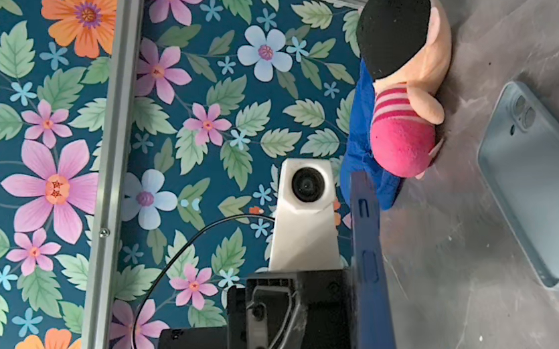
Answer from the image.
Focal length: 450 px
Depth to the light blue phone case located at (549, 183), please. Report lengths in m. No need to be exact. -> 0.28
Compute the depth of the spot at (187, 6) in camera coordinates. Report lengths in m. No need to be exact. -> 0.82
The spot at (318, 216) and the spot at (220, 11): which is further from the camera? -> spot at (220, 11)
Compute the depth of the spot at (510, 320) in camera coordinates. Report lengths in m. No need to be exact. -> 0.30
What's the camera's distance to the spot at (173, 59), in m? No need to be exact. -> 0.81
